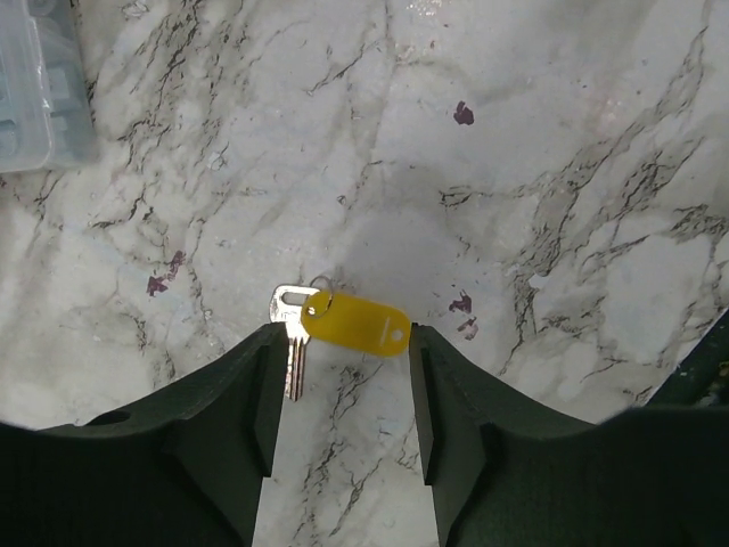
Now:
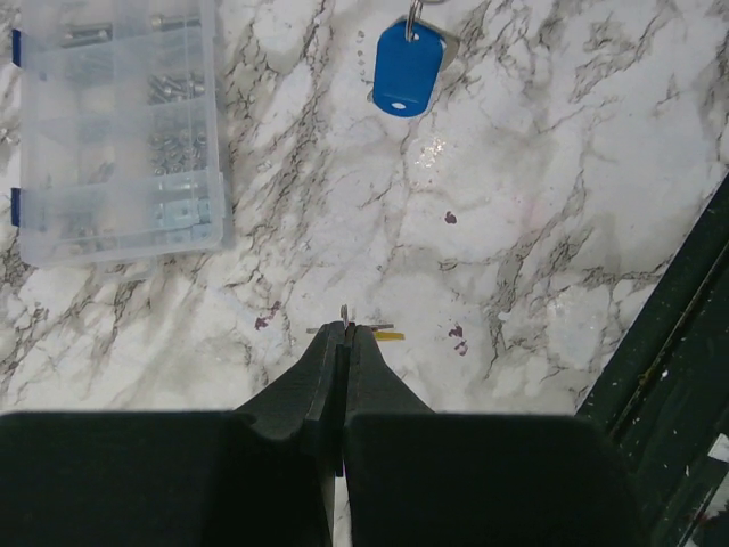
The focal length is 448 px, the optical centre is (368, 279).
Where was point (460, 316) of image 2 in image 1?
[470, 280]
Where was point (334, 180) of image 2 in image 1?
[262, 39]
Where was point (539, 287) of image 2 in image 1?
[599, 237]
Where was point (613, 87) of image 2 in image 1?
out of view
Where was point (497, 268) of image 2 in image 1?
[535, 203]
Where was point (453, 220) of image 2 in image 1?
[469, 118]
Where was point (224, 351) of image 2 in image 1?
[105, 327]
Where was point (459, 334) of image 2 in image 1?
[466, 308]
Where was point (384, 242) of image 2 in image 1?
[350, 154]
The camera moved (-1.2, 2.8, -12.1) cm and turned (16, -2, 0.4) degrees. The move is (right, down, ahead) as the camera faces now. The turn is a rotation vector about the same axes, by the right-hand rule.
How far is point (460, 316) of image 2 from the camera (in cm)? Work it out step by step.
Same point in image 1: (470, 280)
Lens distortion: small
Without the rotation = (470, 280) rotated by (-16, 2, -0.4) degrees = (492, 408)
Parallax in y = 408 - 316 = 92 px
Pixels from centre = 408 - 279 = 129 px
Depth = (focal length * move down - pixels from centre * move ahead) / parallax = (448 * 2.8 - 129 * (-12.1)) / 92 = (1254.4 - (-1560.9)) / 92 = 2815.3 / 92 = 30.6 cm
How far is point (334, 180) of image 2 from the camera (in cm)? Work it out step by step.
Same point in image 1: (262, 39)
Lens distortion: small
Without the rotation = (262, 39) rotated by (-16, 2, -0.4) degrees = (287, 184)
Parallax in x = 287 - 334 = -47 px
Pixels from centre = 287 - 368 = -81 px
Depth = (focal length * move right - pixels from centre * move ahead) / parallax = (448 * (-1.2) - (-81) * (-12.1)) / (-47) = (-537.6 - 980.1) / (-47) = -1517.7 / (-47) = 32.3 cm
